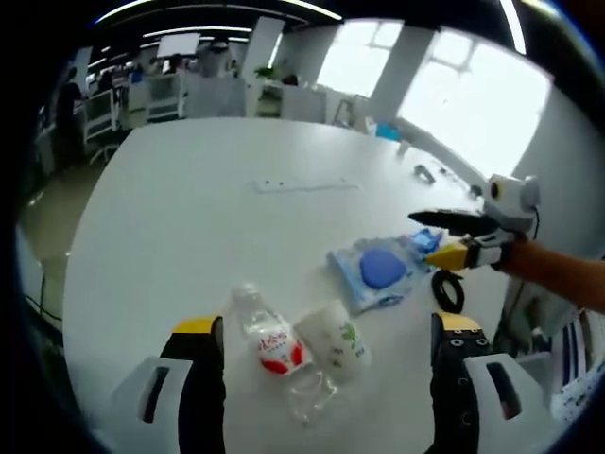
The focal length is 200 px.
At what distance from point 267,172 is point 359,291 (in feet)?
1.177

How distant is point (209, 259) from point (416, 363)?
0.360 metres

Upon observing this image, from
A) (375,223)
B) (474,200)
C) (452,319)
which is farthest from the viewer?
(474,200)

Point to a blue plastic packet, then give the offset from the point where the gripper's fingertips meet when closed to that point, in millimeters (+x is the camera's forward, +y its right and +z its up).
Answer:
(383, 271), offset (221, 114, -20)

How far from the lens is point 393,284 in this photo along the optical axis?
340 mm

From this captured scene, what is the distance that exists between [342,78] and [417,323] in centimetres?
405.9

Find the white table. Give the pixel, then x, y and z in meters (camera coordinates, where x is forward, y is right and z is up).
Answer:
(189, 218), at (0.303, -0.237, 0.026)

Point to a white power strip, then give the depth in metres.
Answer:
[304, 185], 0.484 metres

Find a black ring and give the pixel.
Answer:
(447, 290)

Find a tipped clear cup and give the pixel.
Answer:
(337, 342)

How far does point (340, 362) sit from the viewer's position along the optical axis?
17.6cm

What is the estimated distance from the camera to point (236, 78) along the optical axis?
103.7 cm

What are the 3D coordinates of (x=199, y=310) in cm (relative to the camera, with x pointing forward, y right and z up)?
(20.9, -15.6, -10.0)

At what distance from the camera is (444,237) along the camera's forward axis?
0.544m

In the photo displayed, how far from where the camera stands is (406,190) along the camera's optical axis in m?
0.695

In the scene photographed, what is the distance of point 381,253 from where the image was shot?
37.9 centimetres

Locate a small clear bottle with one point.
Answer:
[269,340]

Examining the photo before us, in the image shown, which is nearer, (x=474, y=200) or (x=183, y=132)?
(x=183, y=132)

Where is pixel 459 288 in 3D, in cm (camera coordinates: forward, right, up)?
(38.0, 32.8, -13.1)

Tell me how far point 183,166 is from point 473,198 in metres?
1.684

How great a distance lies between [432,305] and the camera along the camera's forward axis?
337 millimetres

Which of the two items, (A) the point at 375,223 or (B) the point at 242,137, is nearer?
(A) the point at 375,223

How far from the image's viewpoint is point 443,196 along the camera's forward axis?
850 millimetres
